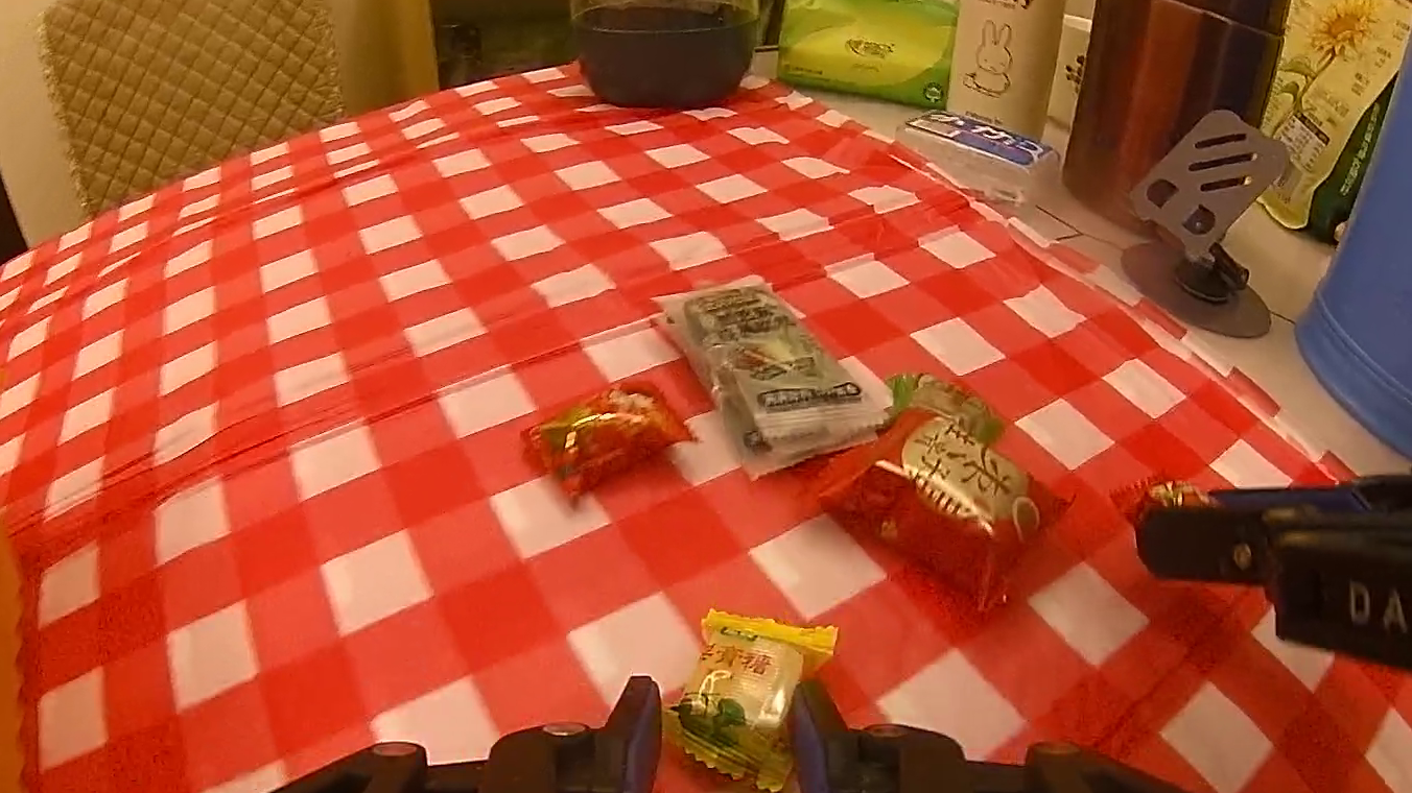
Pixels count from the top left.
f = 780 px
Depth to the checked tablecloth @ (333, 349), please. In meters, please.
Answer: 0.280
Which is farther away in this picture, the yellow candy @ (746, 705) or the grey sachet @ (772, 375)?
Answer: grey sachet
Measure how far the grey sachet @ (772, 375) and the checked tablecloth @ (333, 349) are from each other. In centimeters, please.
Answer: 17.8
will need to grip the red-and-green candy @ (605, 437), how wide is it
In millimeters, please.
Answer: 25
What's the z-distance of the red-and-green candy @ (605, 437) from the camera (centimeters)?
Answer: 22.5
